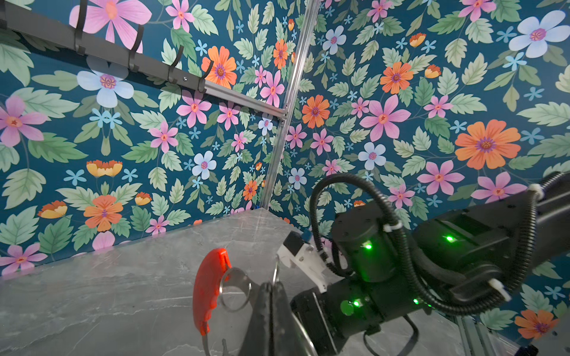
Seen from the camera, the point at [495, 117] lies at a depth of 51.1cm.
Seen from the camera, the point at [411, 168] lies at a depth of 62.4cm.
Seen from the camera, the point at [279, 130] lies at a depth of 86.7cm.
